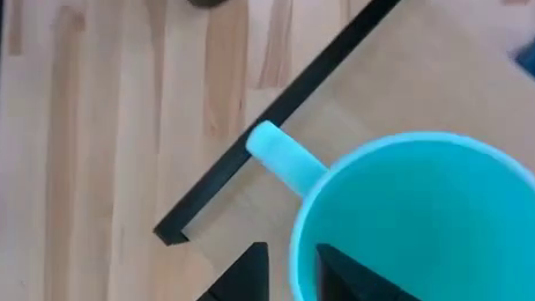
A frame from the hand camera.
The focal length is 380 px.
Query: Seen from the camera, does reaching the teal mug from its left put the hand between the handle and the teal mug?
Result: yes
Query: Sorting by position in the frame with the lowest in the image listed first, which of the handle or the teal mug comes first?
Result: the teal mug
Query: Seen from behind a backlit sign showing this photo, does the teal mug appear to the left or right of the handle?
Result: left
